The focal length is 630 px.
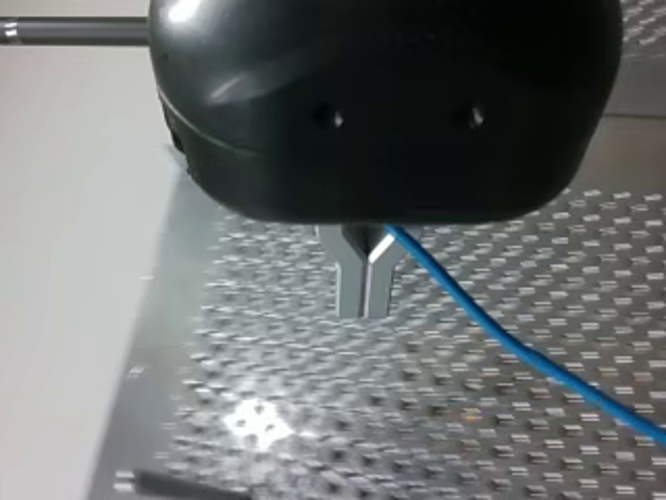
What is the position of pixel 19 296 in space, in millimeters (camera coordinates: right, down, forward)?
(-260, 39, 520)

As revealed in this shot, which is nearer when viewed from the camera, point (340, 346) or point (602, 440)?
point (602, 440)

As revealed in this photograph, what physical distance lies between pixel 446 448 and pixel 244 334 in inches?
6.41

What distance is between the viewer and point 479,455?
39.8 centimetres

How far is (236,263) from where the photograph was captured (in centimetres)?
48.6

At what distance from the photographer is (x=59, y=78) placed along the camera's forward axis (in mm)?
641

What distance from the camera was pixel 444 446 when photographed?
404mm

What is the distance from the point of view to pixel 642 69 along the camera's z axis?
49.5cm

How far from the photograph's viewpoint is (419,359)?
430mm

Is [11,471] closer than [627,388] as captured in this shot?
No

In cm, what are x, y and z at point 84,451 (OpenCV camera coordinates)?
(-17.9, 14.5, 45.0)

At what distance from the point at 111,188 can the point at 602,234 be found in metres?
0.405

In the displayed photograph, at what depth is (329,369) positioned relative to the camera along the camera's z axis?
43.9 centimetres

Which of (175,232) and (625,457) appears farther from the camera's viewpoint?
(175,232)

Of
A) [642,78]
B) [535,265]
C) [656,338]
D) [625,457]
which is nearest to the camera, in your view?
[625,457]

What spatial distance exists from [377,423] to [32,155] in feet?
1.374

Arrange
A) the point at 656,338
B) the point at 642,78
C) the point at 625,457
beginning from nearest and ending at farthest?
the point at 625,457
the point at 656,338
the point at 642,78

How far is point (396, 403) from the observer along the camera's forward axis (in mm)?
421

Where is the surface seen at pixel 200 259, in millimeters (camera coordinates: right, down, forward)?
(-104, 7, 494)

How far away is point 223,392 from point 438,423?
0.150m

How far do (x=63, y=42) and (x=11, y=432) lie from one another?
412mm

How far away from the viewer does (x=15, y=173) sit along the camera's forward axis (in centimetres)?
59.3

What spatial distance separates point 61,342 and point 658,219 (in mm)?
451
